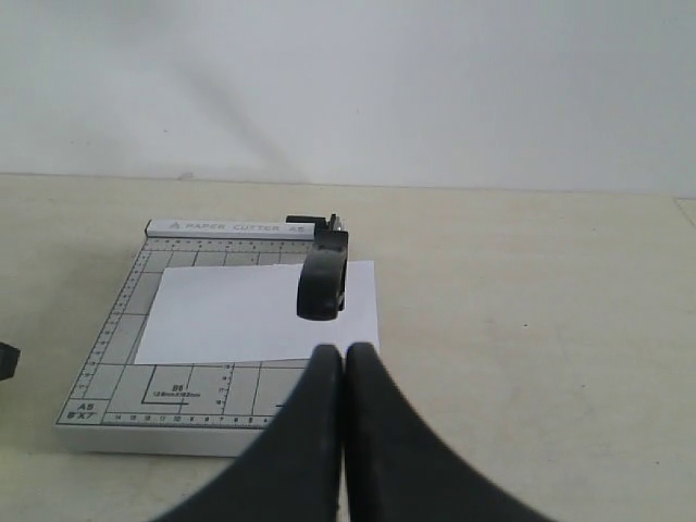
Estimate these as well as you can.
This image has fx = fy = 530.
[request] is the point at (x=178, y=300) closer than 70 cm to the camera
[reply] yes
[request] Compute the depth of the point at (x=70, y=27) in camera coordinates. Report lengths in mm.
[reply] ~565 mm
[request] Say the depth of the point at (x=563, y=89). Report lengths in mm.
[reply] ~579 mm
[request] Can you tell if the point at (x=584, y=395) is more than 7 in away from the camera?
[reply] yes
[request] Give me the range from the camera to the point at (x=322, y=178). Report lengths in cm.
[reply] ~67.1 cm
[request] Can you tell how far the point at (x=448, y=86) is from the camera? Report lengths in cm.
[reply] ~58.4 cm
